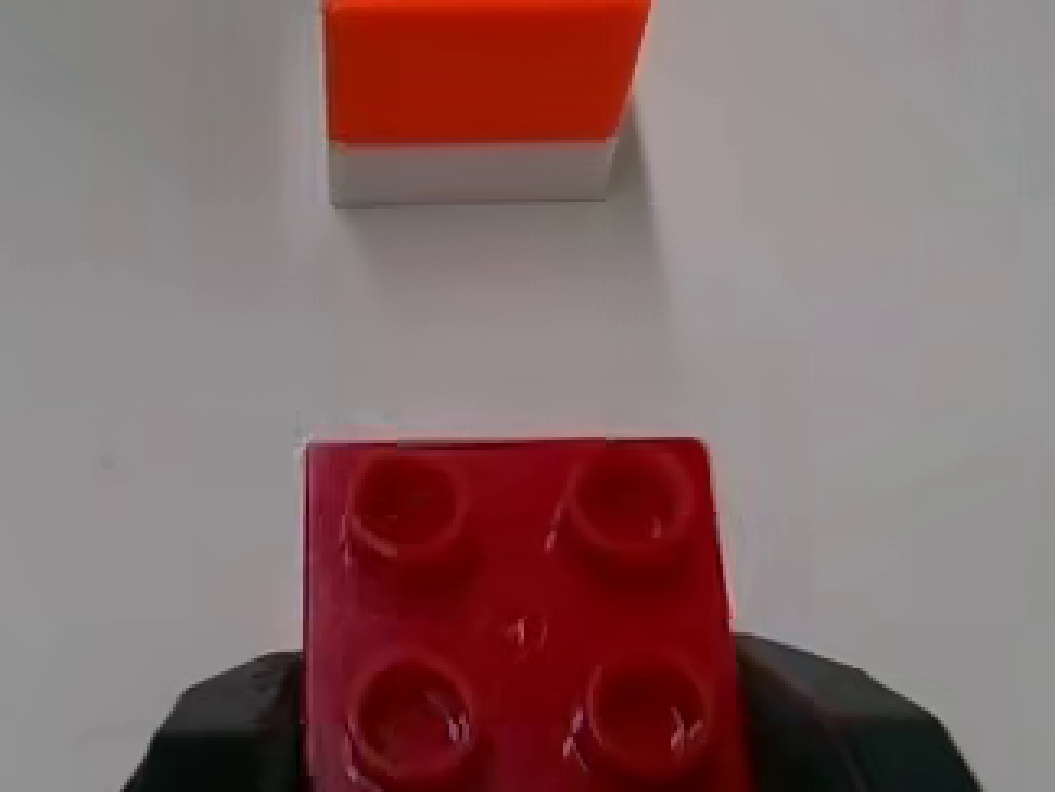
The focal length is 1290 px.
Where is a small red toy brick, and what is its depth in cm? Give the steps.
Pixel: (522, 712)
Endpoints: (307, 671), (734, 671)
Size in pixels = 734 − 307 = 427 px
True size ≈ 2.9 cm
Distance from the camera = focal length × true size ÷ size in pixels = 1290 × 2.9 ÷ 427 = 8.8 cm
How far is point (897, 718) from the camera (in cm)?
7.6
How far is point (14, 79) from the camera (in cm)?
15.1
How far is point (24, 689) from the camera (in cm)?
12.0
